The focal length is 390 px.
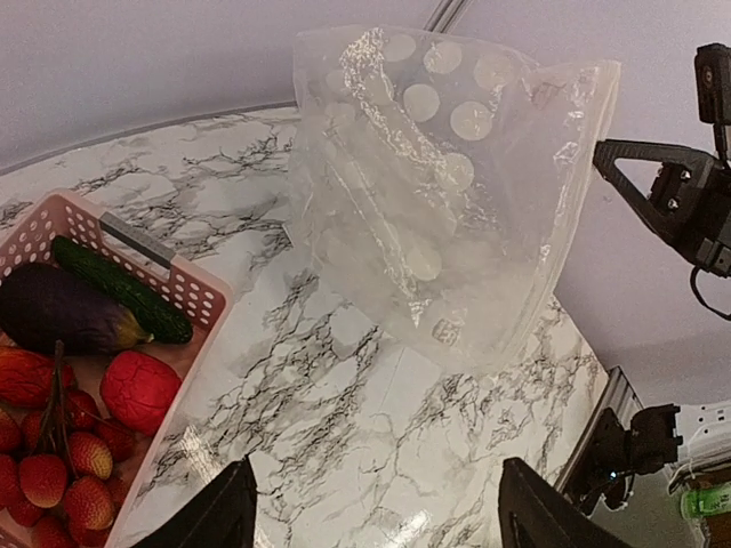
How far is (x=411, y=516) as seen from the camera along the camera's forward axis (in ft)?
1.13

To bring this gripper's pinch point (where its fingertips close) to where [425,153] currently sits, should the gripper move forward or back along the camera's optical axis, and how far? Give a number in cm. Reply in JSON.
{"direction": "forward", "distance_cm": 14.8}

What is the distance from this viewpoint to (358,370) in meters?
0.41

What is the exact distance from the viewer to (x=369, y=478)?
13.74 inches

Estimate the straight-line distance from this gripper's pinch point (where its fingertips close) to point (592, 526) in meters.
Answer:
0.06

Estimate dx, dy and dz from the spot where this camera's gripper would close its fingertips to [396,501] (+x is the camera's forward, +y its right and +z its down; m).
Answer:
(0.254, 0.023, 0.170)

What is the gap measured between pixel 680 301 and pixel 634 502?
14.03 inches

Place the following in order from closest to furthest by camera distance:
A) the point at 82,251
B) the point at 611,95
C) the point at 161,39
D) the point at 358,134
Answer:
1. the point at 611,95
2. the point at 358,134
3. the point at 82,251
4. the point at 161,39

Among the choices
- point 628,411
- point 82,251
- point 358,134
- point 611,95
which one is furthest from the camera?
point 628,411

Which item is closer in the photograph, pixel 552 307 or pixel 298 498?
pixel 298 498

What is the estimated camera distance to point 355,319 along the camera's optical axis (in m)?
0.44

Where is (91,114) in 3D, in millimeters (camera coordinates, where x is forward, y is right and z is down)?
(375, -363, -216)

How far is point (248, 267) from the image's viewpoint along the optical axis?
40.9 cm

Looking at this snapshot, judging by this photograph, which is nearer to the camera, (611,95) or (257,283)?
(611,95)

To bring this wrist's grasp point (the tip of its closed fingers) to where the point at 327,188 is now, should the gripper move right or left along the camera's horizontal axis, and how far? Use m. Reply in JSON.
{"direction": "left", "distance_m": 0.035}

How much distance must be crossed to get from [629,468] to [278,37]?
81.9 cm

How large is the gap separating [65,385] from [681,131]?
0.80 m

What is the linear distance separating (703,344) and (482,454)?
0.47 m

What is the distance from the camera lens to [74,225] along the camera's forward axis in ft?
0.93

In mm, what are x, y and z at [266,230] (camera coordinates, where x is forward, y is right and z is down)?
(445, -126, -61)

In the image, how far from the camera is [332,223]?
0.30 meters

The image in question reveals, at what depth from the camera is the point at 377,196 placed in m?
0.27

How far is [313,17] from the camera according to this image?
478mm

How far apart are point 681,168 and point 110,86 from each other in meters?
0.58

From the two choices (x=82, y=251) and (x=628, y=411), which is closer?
(x=82, y=251)

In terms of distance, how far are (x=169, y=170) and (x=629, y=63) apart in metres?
0.68

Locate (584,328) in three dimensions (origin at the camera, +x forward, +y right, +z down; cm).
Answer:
(67.4, 41.3, 9.1)
